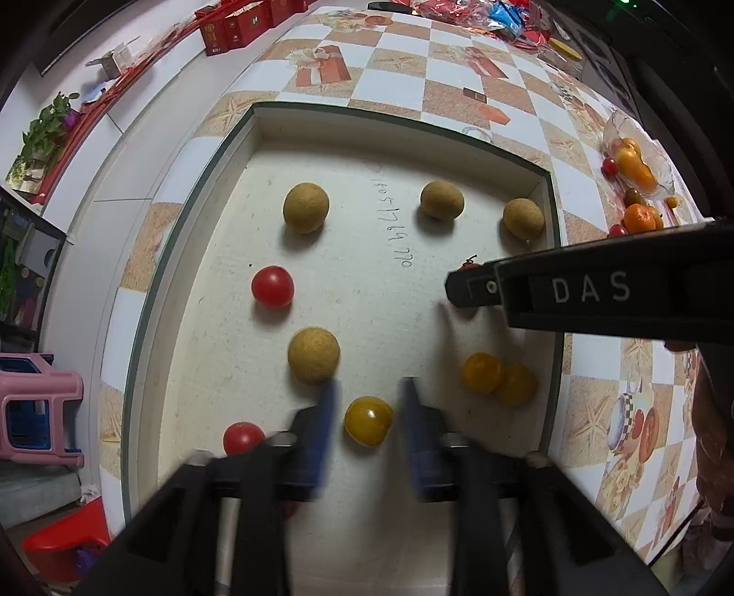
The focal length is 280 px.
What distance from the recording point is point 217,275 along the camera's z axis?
0.480 ft

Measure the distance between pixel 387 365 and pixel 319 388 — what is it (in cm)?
3.6

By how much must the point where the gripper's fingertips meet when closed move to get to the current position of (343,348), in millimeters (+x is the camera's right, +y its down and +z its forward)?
(-13, -17, 12)

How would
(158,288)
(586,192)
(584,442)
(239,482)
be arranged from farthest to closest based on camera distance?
(586,192)
(584,442)
(158,288)
(239,482)

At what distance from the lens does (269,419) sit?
13.2cm

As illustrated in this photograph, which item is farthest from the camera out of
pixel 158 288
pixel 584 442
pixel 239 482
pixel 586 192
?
pixel 586 192

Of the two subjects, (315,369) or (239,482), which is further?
(315,369)

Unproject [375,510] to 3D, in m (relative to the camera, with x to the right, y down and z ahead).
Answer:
(0.003, 0.106, 0.126)

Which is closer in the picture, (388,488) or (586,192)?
(388,488)

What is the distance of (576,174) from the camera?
0.197 m

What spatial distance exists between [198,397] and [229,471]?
87mm

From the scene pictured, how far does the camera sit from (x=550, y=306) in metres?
0.072

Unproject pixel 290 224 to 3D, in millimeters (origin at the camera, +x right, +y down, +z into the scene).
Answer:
(-42, -47, 140)

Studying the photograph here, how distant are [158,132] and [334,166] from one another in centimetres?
140.1

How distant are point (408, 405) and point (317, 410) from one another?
0.107 feet

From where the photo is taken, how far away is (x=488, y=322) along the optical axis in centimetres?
15.2

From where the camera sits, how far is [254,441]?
0.370 feet

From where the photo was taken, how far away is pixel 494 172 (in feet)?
0.540

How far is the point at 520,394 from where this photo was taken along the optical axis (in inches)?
5.11

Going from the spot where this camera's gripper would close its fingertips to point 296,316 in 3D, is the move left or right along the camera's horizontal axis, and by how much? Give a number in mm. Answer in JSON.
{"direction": "left", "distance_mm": 38}

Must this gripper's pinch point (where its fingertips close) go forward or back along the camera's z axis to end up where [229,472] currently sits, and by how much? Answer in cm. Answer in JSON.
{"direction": "back", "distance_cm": 6.7}

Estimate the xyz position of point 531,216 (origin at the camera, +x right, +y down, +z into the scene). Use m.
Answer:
(0.098, -0.059, 0.146)

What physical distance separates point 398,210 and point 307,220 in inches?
2.24

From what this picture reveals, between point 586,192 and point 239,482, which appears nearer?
point 239,482

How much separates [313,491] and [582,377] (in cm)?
18.8

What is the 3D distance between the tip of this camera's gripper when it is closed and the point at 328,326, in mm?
38

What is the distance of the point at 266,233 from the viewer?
0.153 m
